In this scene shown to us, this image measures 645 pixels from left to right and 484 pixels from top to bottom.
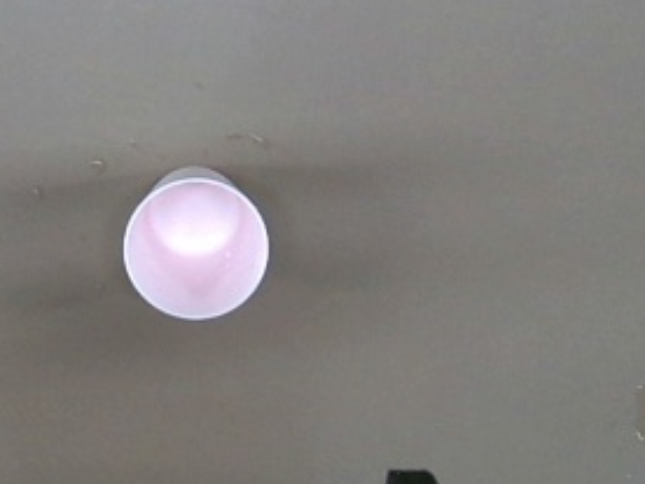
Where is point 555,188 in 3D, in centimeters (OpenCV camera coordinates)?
(14.2, -3.5, 58.9)

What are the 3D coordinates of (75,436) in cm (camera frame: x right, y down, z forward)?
(-16.0, 12.6, 58.6)

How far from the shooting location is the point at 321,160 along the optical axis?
56.1cm

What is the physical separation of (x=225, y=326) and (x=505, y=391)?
18.8 centimetres

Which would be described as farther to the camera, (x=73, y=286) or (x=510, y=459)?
(x=510, y=459)

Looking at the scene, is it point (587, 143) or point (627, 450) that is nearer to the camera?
point (587, 143)

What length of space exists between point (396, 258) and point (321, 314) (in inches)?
2.32

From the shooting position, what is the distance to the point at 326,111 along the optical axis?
553mm

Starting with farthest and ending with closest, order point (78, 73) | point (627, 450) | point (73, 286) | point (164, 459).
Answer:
point (627, 450), point (164, 459), point (73, 286), point (78, 73)

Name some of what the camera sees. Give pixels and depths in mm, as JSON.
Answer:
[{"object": "cup", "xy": [197, 242], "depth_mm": 555}]

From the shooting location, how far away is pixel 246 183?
21.96 inches

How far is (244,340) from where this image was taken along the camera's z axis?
58.6 centimetres

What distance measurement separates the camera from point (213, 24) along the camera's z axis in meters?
0.526

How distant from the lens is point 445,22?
1.800ft

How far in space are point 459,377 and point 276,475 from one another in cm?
13.5

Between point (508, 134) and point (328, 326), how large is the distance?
0.535 feet

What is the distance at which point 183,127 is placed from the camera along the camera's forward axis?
0.541 m

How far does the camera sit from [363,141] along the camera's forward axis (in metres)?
0.562
